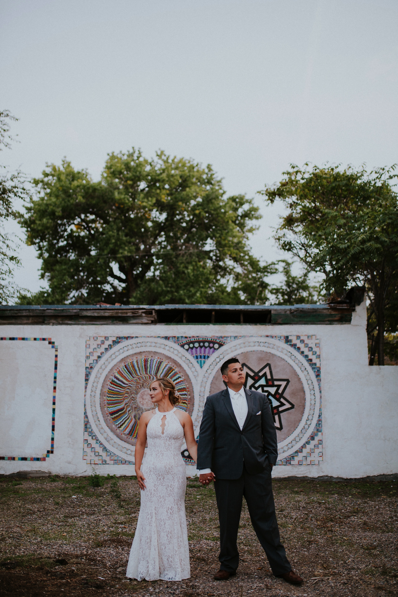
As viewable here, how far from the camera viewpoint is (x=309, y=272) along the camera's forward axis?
1858cm

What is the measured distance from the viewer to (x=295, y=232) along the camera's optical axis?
52.2 ft

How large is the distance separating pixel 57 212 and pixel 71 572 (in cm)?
1730

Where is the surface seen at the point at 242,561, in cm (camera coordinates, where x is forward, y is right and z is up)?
(445, 40, -243)

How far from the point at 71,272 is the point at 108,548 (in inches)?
654

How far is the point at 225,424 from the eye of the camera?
4.04 m

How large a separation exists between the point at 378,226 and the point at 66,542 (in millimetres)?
7419

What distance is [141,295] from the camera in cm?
1989

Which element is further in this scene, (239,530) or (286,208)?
(286,208)

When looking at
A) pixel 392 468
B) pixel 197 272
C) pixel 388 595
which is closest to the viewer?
pixel 388 595

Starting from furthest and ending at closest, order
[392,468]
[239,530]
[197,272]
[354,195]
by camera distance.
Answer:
[197,272], [354,195], [392,468], [239,530]

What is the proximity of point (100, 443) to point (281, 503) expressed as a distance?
3.23 metres

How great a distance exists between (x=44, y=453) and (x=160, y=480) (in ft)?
16.4

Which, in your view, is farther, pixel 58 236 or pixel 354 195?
pixel 58 236

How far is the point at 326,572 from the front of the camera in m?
4.16

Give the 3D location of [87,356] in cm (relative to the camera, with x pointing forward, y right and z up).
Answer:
(847, -196, -101)

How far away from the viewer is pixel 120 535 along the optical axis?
5.20 m

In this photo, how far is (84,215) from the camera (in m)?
21.0

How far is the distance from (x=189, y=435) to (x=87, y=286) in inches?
703

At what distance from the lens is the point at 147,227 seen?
21.3 meters

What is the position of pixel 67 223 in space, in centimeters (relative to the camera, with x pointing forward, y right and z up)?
(2119, -581, 330)

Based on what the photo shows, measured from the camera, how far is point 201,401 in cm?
827
